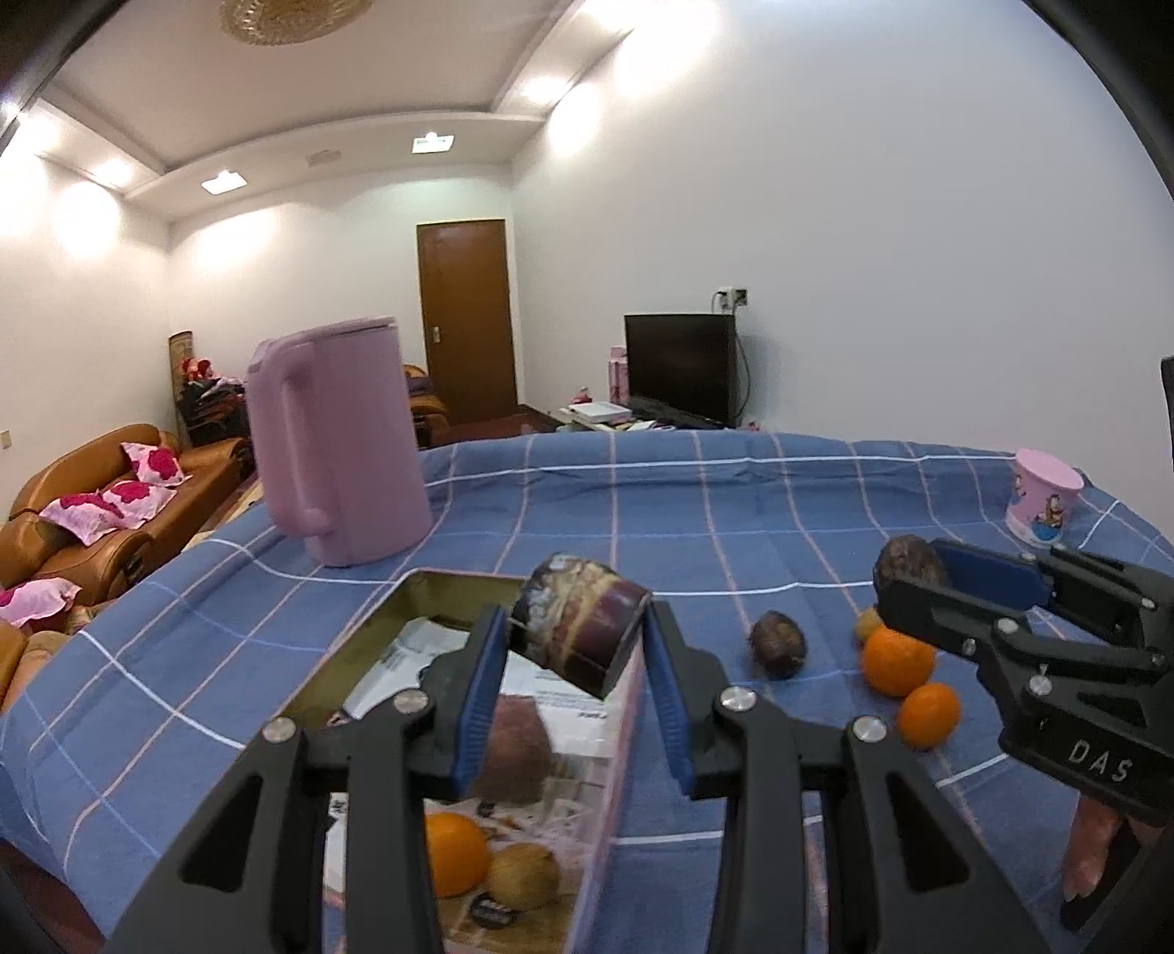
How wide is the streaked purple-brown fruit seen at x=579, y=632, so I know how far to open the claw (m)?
Maybe 0.032 meters.
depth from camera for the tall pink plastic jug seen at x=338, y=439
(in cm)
33.6 centimeters, roughly.
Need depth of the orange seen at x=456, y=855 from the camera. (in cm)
Depth: 11.6 centimeters.
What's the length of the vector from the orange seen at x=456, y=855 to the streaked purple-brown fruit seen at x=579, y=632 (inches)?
roughly 3.9 inches
